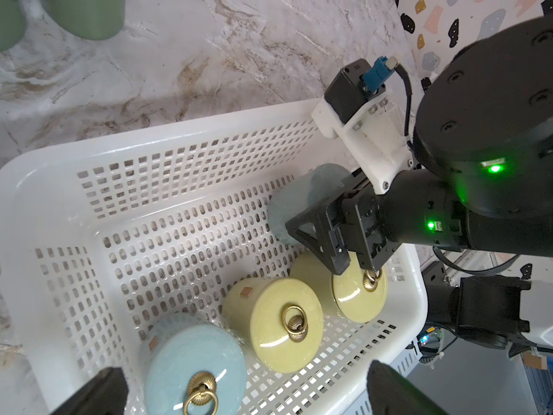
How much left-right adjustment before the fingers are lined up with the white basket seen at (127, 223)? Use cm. Probably 12.3cm left.
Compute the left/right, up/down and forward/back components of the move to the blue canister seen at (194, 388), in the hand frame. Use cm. You'd move 3.7cm left, 8.6cm down and 5.3cm forward.
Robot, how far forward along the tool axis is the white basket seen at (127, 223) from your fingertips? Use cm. About 17.4cm, forward only.
